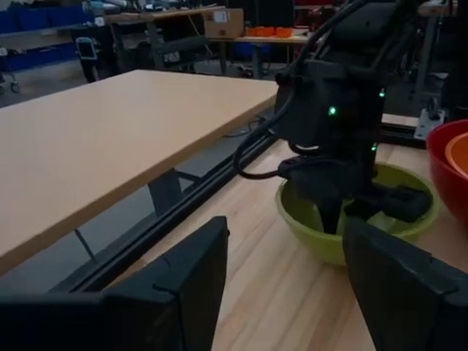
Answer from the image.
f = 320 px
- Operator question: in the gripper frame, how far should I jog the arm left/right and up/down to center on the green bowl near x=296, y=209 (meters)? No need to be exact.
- Right 0.03 meters and down 0.12 meters.
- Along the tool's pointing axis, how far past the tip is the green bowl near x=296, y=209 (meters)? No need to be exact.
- 0.28 meters.
